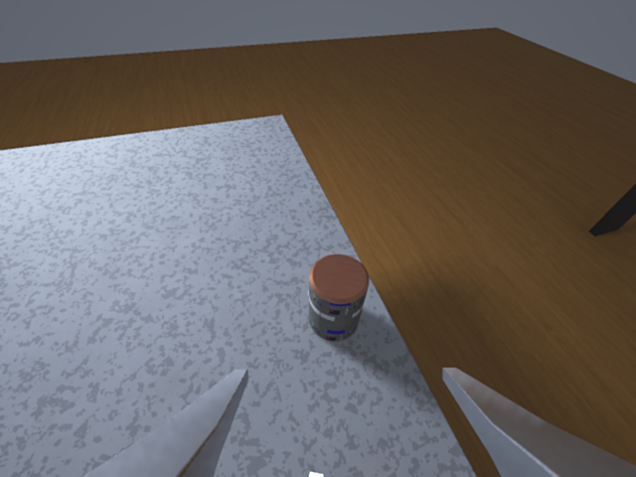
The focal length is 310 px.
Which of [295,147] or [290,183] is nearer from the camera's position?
[290,183]

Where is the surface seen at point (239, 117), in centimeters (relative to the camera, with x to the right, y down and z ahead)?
(-66.8, -103.4, 263.4)

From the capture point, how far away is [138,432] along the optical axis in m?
0.353

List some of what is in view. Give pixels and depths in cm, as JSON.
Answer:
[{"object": "can", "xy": [337, 296], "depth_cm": 35.4}]

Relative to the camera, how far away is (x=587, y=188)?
82.67 inches

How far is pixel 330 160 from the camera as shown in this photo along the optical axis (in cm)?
223.9

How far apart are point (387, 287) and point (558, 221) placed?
1.232 meters

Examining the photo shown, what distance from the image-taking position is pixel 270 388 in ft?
1.277

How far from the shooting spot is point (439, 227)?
1808mm

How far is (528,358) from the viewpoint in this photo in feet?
4.252

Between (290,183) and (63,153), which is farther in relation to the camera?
(63,153)

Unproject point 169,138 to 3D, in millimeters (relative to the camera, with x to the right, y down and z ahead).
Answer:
(-376, -253, 778)

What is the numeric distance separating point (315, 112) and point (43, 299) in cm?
260.1

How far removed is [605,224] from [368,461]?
2103 millimetres

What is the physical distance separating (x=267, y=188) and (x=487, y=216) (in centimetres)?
167.9

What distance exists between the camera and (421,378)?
402mm

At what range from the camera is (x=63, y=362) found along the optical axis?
0.403m

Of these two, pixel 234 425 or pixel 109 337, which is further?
pixel 109 337
